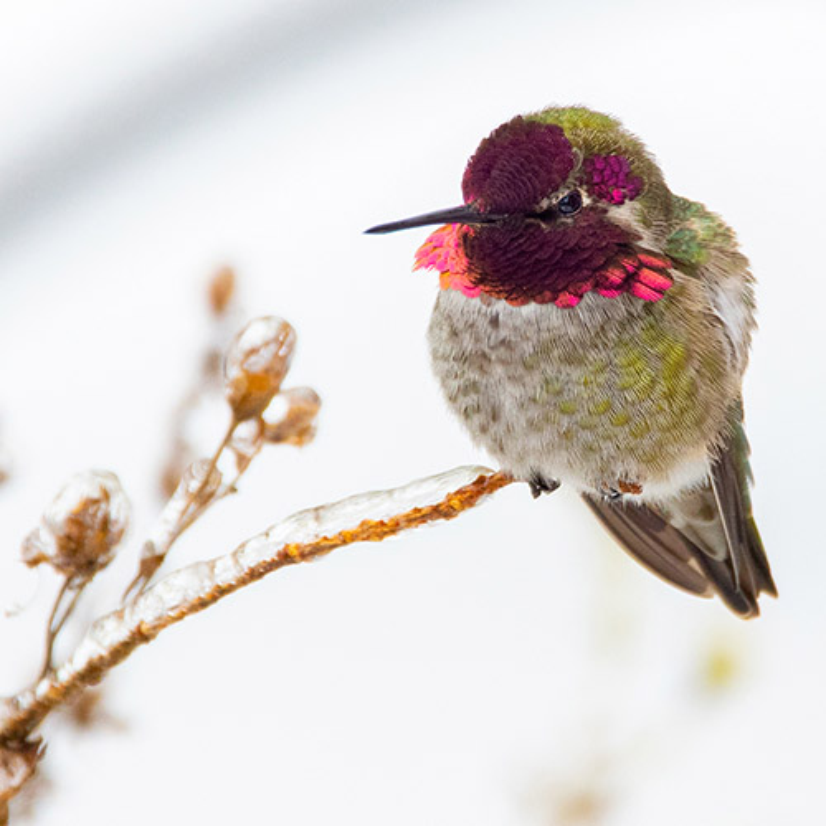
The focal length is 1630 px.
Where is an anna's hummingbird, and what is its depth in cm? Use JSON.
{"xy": [602, 341], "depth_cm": 22.5}
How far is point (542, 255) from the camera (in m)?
0.20
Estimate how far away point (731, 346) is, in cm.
23.9
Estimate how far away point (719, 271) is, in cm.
23.8
